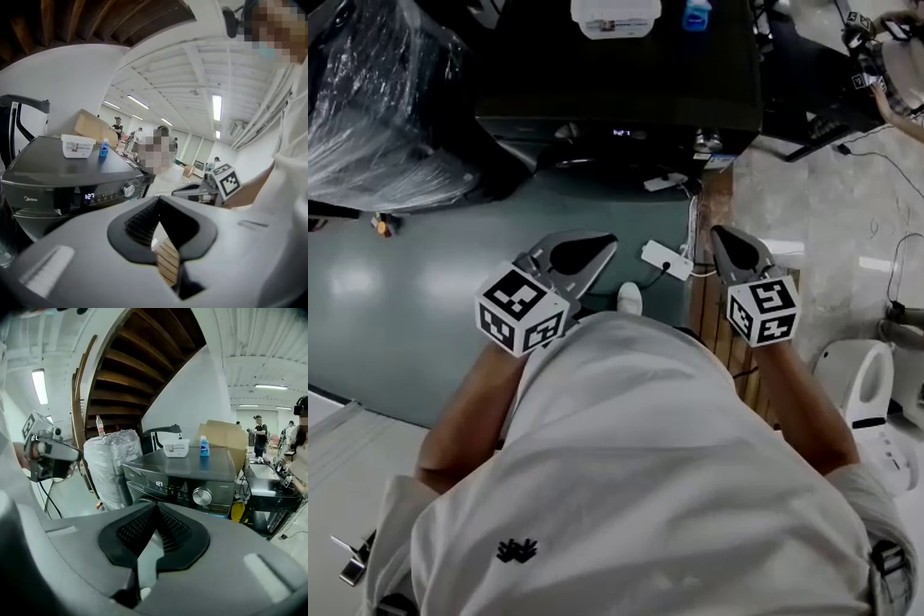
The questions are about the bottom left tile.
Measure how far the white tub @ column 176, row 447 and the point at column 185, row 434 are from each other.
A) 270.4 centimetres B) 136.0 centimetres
B) 136.0 centimetres
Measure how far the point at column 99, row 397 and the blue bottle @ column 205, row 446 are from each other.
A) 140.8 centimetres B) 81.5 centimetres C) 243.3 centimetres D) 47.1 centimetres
A) 140.8 centimetres
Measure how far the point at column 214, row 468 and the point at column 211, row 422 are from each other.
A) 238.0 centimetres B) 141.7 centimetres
B) 141.7 centimetres
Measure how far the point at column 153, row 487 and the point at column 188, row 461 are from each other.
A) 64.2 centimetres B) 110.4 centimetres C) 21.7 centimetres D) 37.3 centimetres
C) 21.7 centimetres
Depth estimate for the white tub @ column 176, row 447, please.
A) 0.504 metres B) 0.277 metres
A) 0.504 metres
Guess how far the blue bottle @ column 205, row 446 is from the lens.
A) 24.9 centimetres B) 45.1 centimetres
B) 45.1 centimetres
